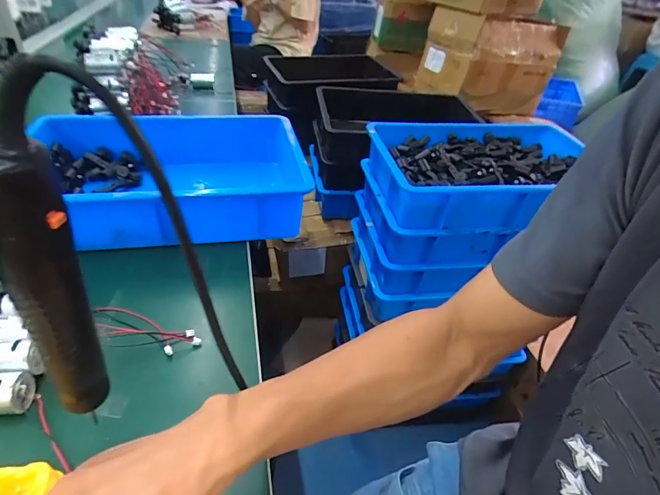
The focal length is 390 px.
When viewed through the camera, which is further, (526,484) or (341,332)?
(341,332)

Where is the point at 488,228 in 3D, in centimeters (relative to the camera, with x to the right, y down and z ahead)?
(26.8, -3.2, 68.1)

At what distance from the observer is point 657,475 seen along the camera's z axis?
0.692ft

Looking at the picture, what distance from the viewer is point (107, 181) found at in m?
0.602

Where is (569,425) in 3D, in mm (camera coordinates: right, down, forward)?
(154, 115, 263)

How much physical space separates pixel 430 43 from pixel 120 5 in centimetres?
194.5

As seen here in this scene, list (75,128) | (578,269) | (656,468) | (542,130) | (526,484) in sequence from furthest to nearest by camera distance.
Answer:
(542,130) → (75,128) → (526,484) → (578,269) → (656,468)

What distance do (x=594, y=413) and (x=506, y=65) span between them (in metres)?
1.220

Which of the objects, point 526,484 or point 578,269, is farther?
point 526,484

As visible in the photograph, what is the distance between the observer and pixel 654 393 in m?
0.213

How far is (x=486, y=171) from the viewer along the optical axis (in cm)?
72.5

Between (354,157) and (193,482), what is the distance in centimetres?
83.4

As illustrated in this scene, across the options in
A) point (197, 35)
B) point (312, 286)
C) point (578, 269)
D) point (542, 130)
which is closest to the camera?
point (578, 269)

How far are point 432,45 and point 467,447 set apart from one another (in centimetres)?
124.6

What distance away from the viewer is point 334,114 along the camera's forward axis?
1102mm

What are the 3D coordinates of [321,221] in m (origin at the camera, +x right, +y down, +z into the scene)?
(-0.025, -0.070, 1.049)

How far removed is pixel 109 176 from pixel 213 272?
0.268 meters

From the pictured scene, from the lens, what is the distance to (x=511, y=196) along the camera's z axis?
2.134ft

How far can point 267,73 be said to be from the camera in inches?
51.03

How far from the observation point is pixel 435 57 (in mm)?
1328

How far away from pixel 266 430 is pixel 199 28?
1.749 metres

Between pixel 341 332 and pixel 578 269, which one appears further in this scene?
pixel 341 332

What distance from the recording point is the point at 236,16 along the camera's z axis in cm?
204.5
